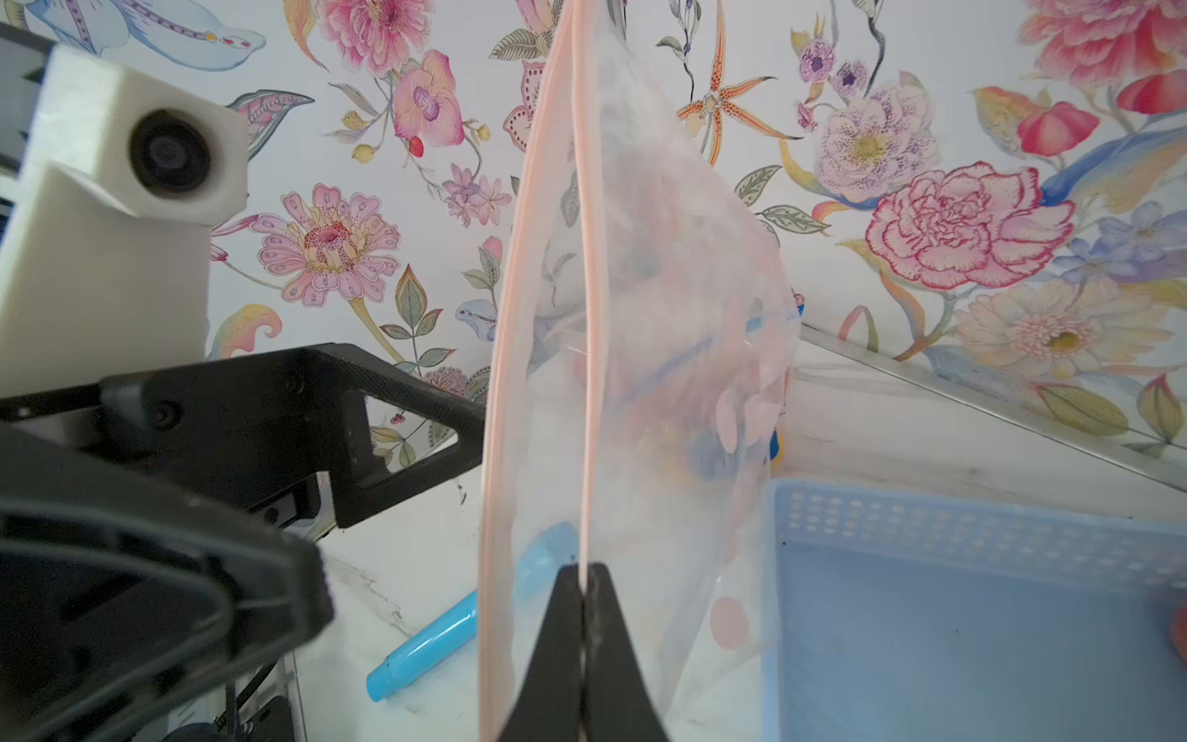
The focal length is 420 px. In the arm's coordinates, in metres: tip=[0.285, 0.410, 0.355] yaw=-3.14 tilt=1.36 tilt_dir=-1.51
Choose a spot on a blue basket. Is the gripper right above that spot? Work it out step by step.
Blue basket: pixel (970, 619)
Where the gripper would land: below the image
Offset right in the image ≈ 0.234 m
Offset up in the image ≈ 0.096 m
Image right, in the arm's axes = (cos(yaw), sin(yaw)) = (cos(-3.14), sin(-3.14)) = (-1.000, -0.002)
Image up, in the arm's axes = (-sin(yaw), cos(yaw)) = (0.002, -1.000)
Move = offset right × image right + offset up × image up = 0.234 × (-1.000, -0.002) + 0.096 × (0.002, -1.000) = (-0.234, -0.096) m
New position = tip + move = (0.285, 0.410) + (-0.234, -0.096) = (0.051, 0.314) m
Length of the move = √((-0.234)² + (-0.096)²) = 0.253 m
Lined up (within 0.02 m)? 0.253 ≥ 0.02, so no
